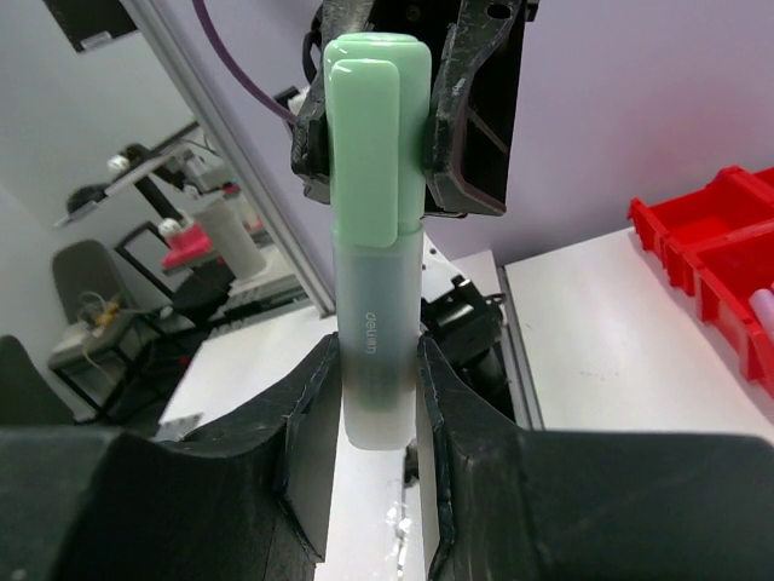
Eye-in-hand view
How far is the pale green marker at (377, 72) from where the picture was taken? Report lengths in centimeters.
10 cm
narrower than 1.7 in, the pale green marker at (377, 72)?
Yes
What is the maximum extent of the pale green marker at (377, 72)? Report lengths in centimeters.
11 cm
